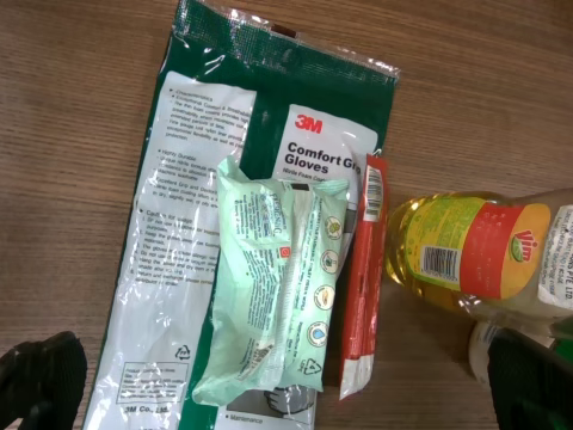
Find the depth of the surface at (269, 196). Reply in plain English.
The surface at (269, 196) is at a depth of 19.4 cm.
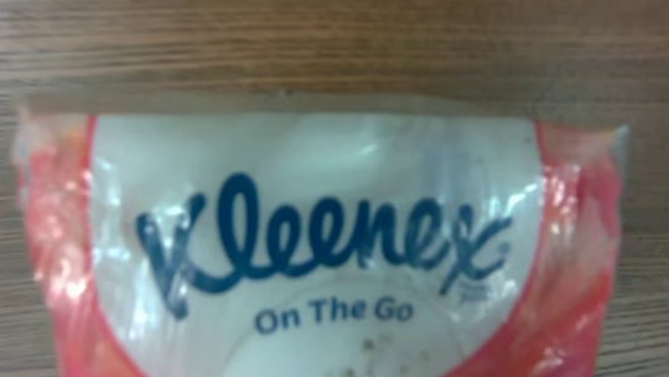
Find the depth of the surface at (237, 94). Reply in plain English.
The surface at (237, 94) is at a depth of 16.1 cm.
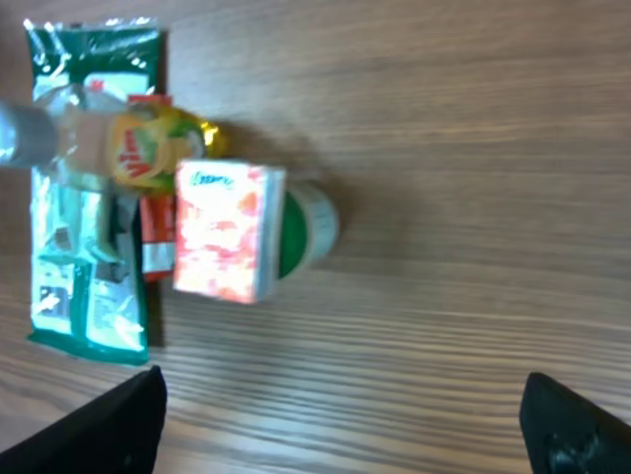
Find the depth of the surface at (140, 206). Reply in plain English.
The surface at (140, 206) is at a depth of 37.1 cm.
